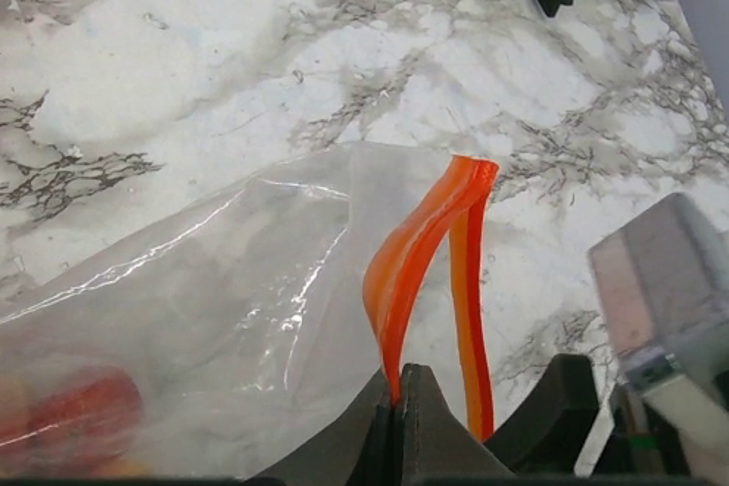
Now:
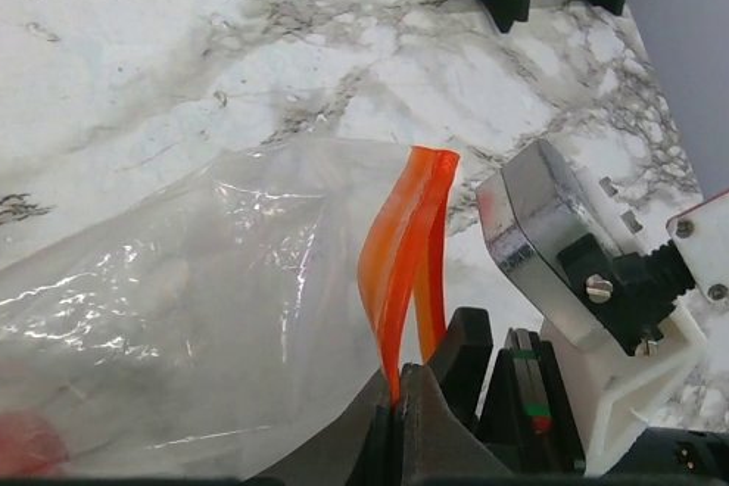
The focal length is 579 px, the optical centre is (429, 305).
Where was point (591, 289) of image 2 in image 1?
moved
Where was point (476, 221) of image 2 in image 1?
[526, 188]
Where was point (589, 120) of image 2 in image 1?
[634, 98]
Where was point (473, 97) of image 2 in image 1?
[521, 77]
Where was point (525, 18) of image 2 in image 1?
[570, 2]
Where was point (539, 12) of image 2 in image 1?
out of view
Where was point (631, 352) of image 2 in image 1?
moved
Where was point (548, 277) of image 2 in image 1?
moved
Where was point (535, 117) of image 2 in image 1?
[580, 95]
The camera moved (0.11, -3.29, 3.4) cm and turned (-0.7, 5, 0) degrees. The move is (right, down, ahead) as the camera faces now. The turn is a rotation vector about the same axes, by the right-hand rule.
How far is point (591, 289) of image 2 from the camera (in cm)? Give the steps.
In image 1: it moved, so can't triangulate
Depth ≈ 12.2 cm
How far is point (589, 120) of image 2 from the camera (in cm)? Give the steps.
In image 1: (634, 98)
Lens distortion: small
Corrected for the turn = (634, 98) rotated by (0.7, -5, 0) degrees = (579, 96)
Shift in y = 96 − 120 = -24 px
Pixels from centre = 96 − 305 = -209 px
Depth = (focal length × move down − pixels from centre × move ahead) / shift = (579 × (-3.29) − (-209) × 3.4) / (-24) = (-1904.91 − (-710.6)) / (-24) = -1194.31 / (-24) = 49.8 cm
